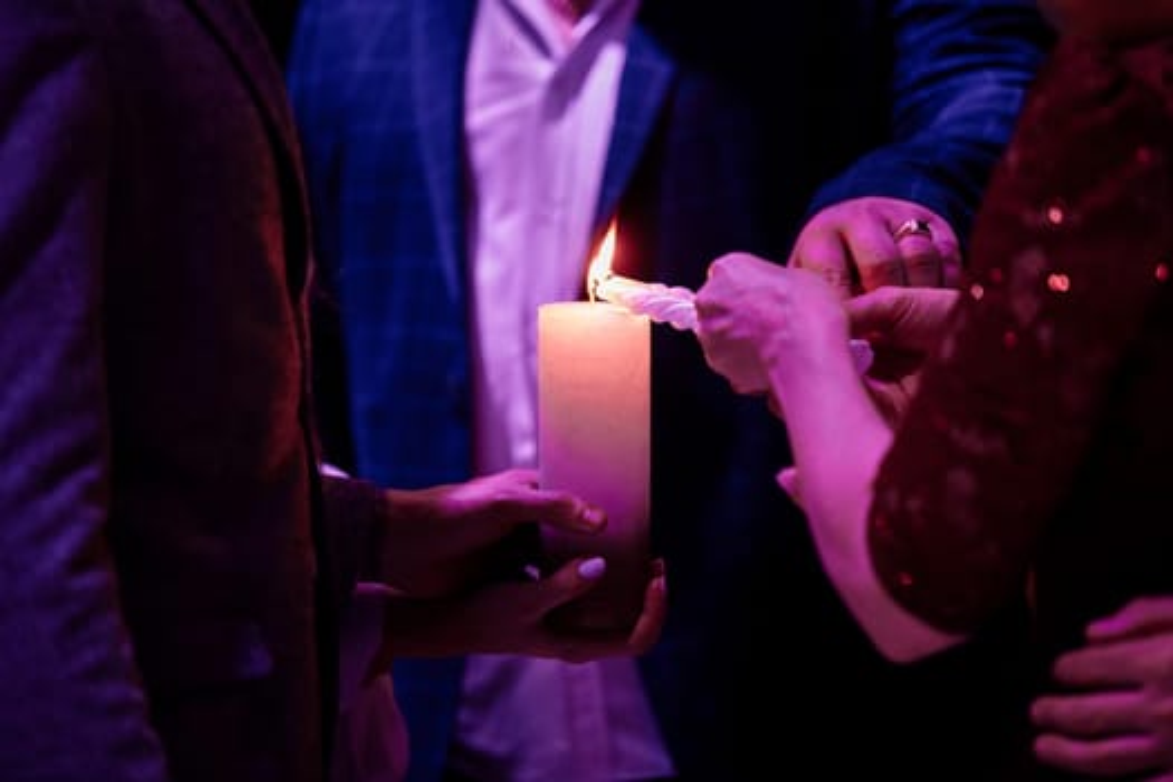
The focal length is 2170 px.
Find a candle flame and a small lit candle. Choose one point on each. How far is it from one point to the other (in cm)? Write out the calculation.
Candle flame: at (602, 262), depth ≈ 129.1 cm
Small lit candle: at (597, 447), depth ≈ 127.2 cm
Difference in the image plane ≈ 11.0 cm
Depth difference = 129.1 - 127.2 = 1.9 cm
Total distance = √(difference in the image plane² + depth difference²) = √(11.0² + 1.9²) = 11.2 cm
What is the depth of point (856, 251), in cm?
134.4
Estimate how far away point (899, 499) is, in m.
1.054
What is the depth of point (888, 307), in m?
1.237
